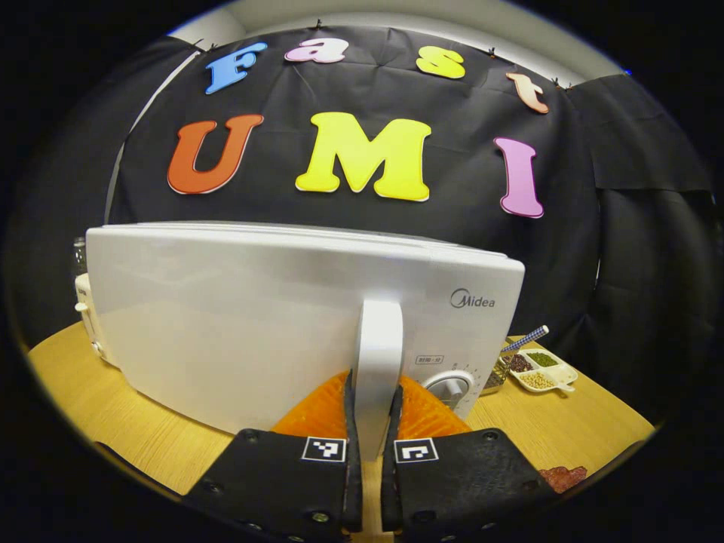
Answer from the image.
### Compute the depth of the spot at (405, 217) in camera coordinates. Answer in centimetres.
57.7 centimetres.

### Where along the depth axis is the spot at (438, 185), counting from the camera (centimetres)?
56.8 centimetres.

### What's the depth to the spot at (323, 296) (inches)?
5.0 inches.

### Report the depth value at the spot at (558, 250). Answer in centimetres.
57.7 centimetres.

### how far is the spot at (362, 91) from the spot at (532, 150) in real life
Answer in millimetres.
579 millimetres.

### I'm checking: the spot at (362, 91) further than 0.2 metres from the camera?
Yes.

